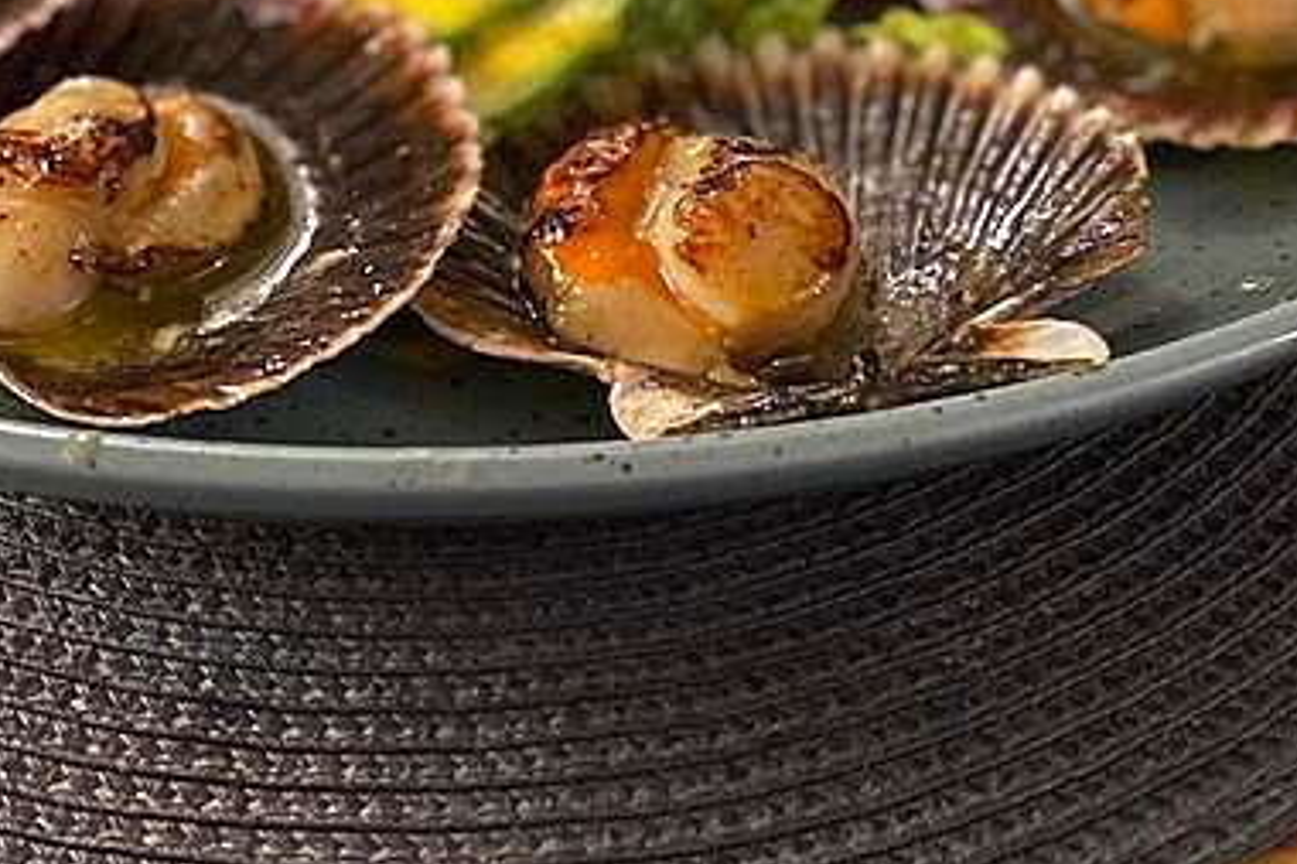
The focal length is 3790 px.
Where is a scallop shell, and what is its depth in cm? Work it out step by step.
Pixel: (919, 210)
Opposite edges: (435, 278), (1138, 196)
Size in pixels = √((1138 - 435)² + (278 - 196)²) = 708 px
Physical size ≈ 9.3 cm
Depth = focal length × physical size / size in pixels = 3790 × 9.3 / 708 = 49.8 cm
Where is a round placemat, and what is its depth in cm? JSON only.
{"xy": [431, 681], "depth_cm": 45.6}
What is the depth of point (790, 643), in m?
0.460
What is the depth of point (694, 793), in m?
0.443
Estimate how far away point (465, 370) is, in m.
0.485
